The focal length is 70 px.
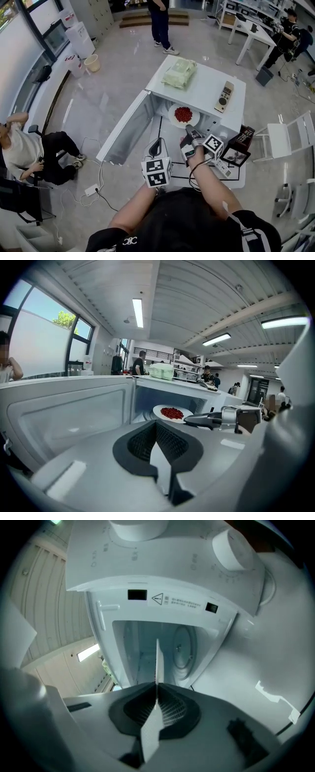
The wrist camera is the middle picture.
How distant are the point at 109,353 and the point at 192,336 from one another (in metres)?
3.556

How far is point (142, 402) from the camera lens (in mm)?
428

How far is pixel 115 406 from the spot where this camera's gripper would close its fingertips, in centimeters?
17.9

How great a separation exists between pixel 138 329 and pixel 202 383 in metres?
3.599

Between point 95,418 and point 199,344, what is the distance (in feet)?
13.933

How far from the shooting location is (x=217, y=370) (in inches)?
196.49

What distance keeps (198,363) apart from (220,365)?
1.830 meters

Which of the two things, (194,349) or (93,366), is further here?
(194,349)

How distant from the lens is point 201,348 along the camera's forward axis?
11.225 ft

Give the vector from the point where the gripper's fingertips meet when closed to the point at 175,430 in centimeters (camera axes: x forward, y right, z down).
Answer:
(-3.5, 1.4, -0.2)

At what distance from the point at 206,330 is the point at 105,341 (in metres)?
4.006

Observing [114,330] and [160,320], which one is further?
[114,330]

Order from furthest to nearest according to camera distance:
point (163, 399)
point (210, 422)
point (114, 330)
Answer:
1. point (114, 330)
2. point (163, 399)
3. point (210, 422)

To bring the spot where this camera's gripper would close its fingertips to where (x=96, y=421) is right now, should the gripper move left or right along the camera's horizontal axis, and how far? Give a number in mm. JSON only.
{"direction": "left", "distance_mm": 163}

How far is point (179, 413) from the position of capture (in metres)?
0.259

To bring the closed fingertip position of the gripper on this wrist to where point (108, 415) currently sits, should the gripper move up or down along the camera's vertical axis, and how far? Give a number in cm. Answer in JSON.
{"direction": "down", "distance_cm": 3.5}

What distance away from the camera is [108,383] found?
0.564 ft

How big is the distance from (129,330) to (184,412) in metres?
3.992

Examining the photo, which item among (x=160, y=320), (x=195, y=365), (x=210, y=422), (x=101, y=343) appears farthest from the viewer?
(x=195, y=365)

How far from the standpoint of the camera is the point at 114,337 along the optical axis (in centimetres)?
305.4

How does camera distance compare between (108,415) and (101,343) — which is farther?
(101,343)

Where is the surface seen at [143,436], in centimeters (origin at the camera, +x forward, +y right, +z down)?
(7.8, -1.5, 6.1)

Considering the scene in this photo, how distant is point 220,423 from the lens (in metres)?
0.119

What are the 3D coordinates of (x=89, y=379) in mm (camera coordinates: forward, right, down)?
(121, -135, -11)

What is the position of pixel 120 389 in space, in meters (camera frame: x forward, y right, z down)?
(0.220, -0.114, 0.013)

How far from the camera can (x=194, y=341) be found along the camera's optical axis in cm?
281.1

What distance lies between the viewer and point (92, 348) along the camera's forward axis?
2001 mm
